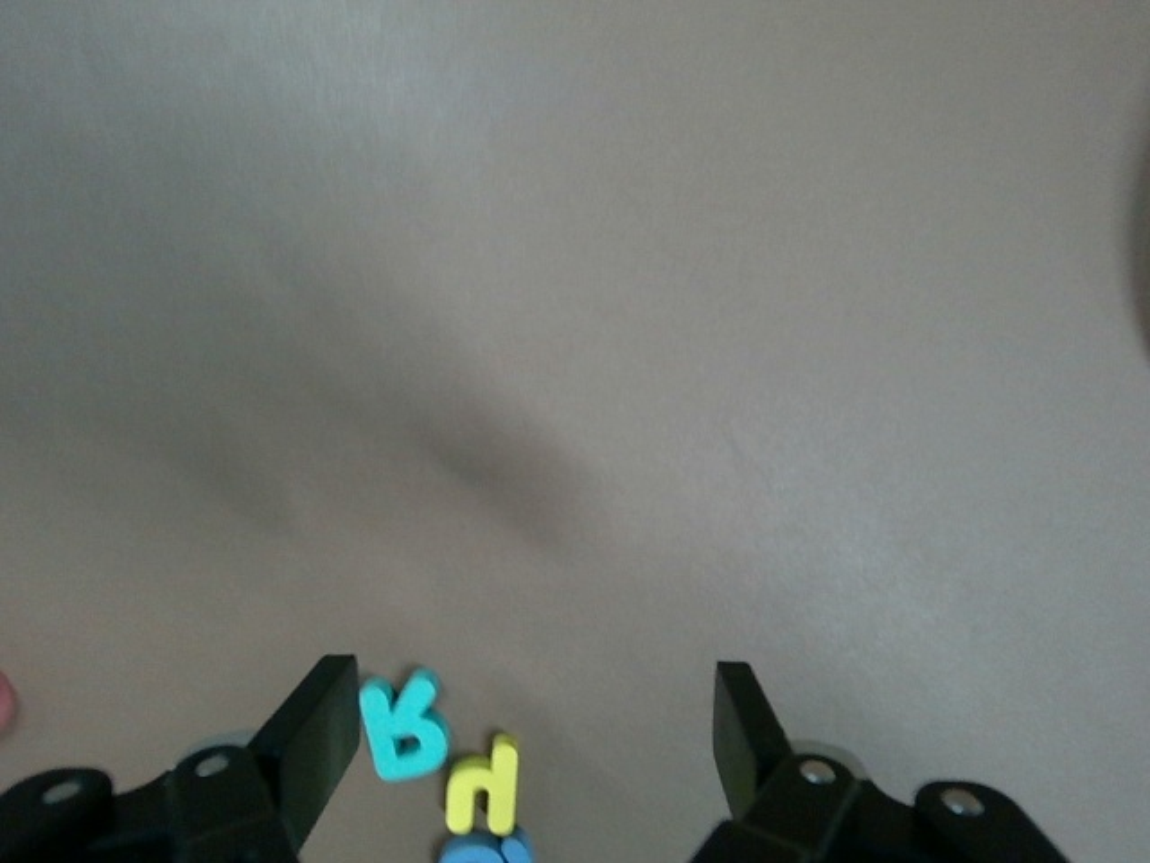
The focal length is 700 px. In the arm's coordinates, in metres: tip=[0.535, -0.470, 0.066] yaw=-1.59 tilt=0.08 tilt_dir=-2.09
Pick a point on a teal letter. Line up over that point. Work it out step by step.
Teal letter: pixel (406, 725)
Where the gripper would land: (536, 597)
Offset right in the image ≈ -0.044 m
Offset up in the image ≈ -0.041 m
Image right, in the arm's axes = (cos(yaw), sin(yaw)) = (cos(-1.59), sin(-1.59)) = (-0.019, -1.000)
Image up, in the arm's axes = (-sin(yaw), cos(yaw)) = (1.000, -0.019)
Move = offset right × image right + offset up × image up = -0.044 × (-0.019, -1.000) + (-0.041) × (1.000, -0.019) = (-0.040, 0.045) m
Target = tip + move = (0.535, -0.470) + (-0.040, 0.045) = (0.495, -0.425) m
Distance to move = √((-0.040)² + 0.045²) = 0.060 m
Lined up to begin with (within 0.02 m)? 0.060 ≥ 0.02, so no
